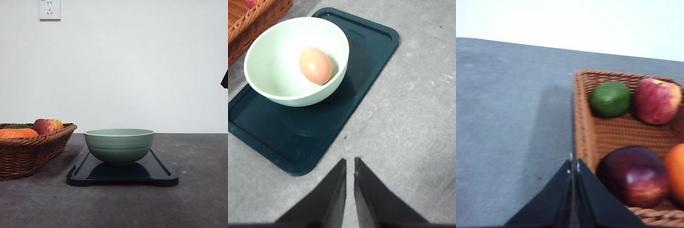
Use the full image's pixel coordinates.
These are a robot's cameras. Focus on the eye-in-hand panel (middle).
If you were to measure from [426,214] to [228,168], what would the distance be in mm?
245

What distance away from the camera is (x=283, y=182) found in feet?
0.868

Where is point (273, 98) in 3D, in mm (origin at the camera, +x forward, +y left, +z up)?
(251, 79, 18)

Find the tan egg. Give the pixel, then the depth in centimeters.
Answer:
[316,64], 28.2 centimeters

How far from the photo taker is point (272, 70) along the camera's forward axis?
30.2 cm

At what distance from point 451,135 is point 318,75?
185 millimetres

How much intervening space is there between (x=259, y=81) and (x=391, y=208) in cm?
24.2

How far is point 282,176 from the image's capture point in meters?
0.268

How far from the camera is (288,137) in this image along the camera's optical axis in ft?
0.946

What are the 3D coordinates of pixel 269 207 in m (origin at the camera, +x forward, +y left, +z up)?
(0.254, 0.084, -0.109)

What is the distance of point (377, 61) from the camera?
1.064ft

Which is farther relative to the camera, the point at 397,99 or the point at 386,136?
the point at 397,99

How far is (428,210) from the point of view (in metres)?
0.230

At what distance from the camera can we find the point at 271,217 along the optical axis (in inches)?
9.79

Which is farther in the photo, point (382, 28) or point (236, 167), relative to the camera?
point (382, 28)

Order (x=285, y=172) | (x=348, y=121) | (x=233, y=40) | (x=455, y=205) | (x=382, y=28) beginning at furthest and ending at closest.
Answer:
(x=382, y=28) > (x=233, y=40) > (x=348, y=121) > (x=285, y=172) > (x=455, y=205)

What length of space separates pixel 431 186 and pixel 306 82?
21.5 centimetres

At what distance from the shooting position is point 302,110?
0.304 m
